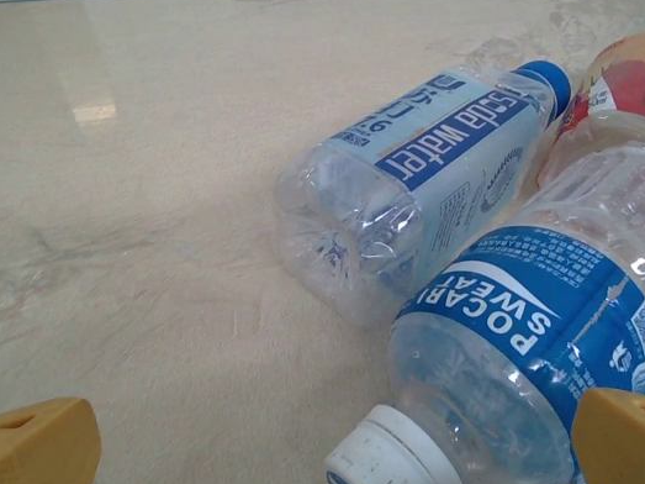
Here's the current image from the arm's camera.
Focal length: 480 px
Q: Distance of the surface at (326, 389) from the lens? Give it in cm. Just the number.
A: 16.9
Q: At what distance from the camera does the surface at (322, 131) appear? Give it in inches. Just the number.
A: 10.3
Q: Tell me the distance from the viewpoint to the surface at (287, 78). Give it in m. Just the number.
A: 0.292
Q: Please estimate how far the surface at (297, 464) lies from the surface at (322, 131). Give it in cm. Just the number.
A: 17.0
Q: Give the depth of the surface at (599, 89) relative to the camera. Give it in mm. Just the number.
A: 200
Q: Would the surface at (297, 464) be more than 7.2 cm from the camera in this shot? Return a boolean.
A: True
